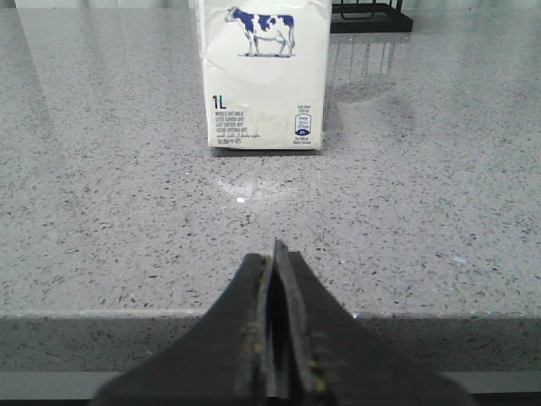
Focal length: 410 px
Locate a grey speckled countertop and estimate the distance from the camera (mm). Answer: (109,211), 225 millimeters
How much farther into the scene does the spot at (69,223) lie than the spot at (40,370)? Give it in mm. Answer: 37 millimeters
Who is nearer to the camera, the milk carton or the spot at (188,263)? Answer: the spot at (188,263)
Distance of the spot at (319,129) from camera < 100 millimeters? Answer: no
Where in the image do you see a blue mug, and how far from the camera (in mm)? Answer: not in the image
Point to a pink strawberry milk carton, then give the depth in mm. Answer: not in the image
